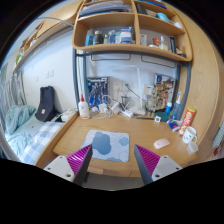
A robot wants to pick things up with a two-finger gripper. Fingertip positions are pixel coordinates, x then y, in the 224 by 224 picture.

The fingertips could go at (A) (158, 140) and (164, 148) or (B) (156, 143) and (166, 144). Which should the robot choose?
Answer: A

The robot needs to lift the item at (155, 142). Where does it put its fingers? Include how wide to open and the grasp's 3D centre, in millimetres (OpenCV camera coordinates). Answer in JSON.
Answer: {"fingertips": [[156, 140], [165, 148]], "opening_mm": 88, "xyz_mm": [296, 198, 441]}

